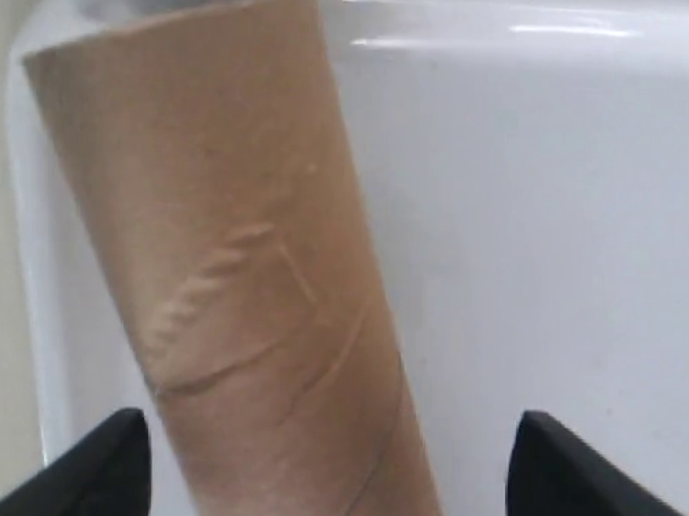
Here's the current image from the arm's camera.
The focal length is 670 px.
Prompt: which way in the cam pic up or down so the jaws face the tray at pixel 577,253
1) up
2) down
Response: 1

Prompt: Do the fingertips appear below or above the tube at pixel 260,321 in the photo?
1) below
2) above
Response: 1

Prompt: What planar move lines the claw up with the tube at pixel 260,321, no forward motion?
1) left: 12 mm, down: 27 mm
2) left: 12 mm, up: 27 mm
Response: 2

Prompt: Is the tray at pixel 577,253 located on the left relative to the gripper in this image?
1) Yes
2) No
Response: 2

